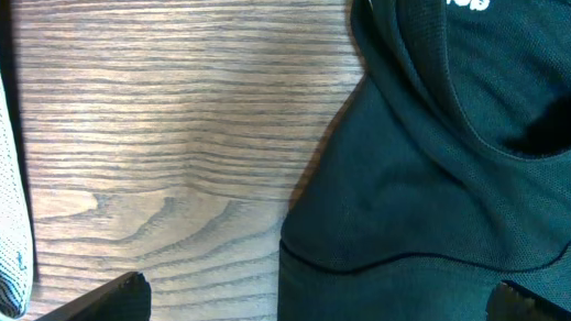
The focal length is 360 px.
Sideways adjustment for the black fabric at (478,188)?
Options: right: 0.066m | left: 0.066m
right: 0.066m
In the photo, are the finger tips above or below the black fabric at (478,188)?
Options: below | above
below
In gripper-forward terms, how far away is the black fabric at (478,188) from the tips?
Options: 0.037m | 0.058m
0.058m
